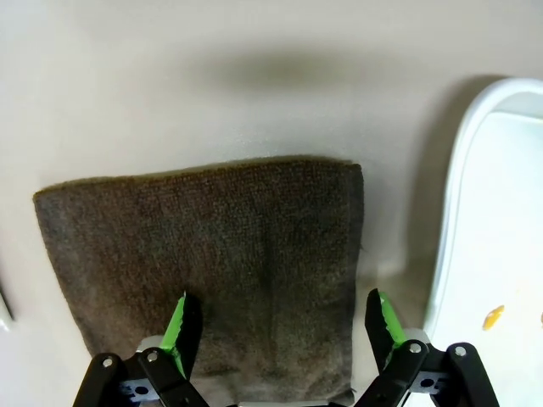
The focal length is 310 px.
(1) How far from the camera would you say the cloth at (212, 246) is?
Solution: Around 14.0 cm
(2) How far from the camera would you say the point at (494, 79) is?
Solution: Around 11.8 cm
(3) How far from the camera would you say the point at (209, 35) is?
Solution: Around 11.9 cm
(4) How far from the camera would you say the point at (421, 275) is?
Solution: Around 15.0 cm
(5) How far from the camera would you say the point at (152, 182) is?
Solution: Around 13.3 cm
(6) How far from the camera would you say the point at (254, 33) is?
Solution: Around 11.8 cm
